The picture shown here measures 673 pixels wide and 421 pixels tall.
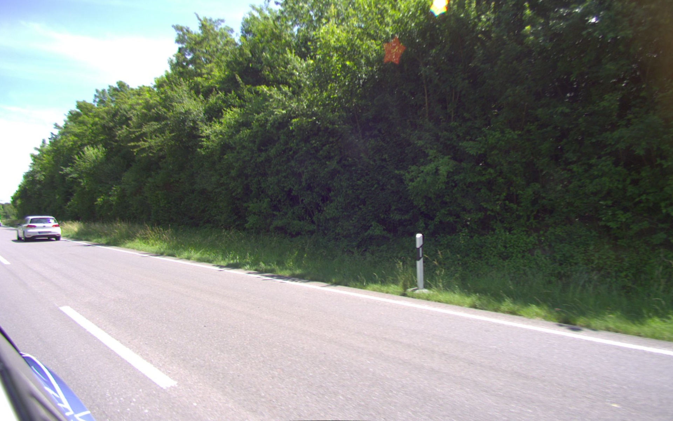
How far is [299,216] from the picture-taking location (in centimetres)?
1540

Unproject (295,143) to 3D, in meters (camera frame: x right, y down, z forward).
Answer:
(-1.47, -2.65, 14.43)

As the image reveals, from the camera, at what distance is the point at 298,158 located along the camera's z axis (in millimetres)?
16622

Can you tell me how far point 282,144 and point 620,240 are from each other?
11398 mm

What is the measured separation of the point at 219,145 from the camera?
18.1 m

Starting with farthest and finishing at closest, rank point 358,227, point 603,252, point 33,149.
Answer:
point 33,149, point 358,227, point 603,252

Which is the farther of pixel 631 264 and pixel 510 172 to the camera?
pixel 510 172

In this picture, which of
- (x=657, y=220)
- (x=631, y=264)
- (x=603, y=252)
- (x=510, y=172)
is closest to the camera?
(x=631, y=264)

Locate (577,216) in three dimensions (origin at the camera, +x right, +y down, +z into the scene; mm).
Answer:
(5998, 170, 8519)

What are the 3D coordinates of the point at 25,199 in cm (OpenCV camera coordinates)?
(-6094, -187, 6968)

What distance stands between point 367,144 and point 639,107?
7.21 meters

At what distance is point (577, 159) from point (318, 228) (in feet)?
30.2

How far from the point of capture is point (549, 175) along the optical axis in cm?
954

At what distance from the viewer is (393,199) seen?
38.2 ft

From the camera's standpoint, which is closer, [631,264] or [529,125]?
[631,264]

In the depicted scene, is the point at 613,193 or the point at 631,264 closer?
the point at 631,264

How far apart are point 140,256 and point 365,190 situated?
894 cm

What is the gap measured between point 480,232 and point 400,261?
259 cm

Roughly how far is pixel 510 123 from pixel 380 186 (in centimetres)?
432

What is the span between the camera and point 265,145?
54.6 feet

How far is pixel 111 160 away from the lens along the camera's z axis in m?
39.8

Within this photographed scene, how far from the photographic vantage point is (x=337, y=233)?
1394 cm

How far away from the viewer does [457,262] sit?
9596mm
